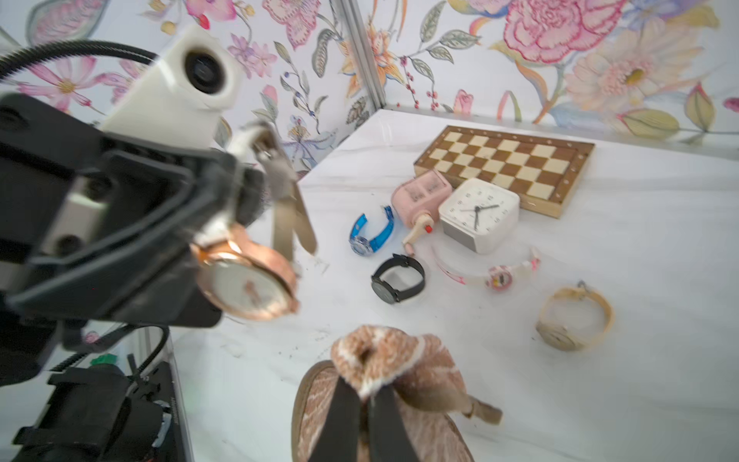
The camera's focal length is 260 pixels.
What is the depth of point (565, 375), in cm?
25.2
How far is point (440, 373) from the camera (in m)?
0.086
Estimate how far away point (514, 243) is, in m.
0.355
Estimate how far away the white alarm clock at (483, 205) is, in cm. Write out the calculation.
Real span ~ 9.5 cm
Edge pixels: (460, 242), (496, 186)
Span in the image = sqrt((496 - 460)**2 + (242 - 186)**2) = 67 px
Distance = focal length * real span / span in the image = 260 * 9.5 / 67 = 36.9 cm
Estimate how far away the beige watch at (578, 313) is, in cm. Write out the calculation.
Real span ~ 7.6 cm
Edge pixels: (554, 347), (595, 291)
Span in the image = sqrt((595 - 554)**2 + (347 - 291)**2) = 69 px
Distance = focal length * real span / span in the image = 260 * 7.6 / 69 = 28.6 cm
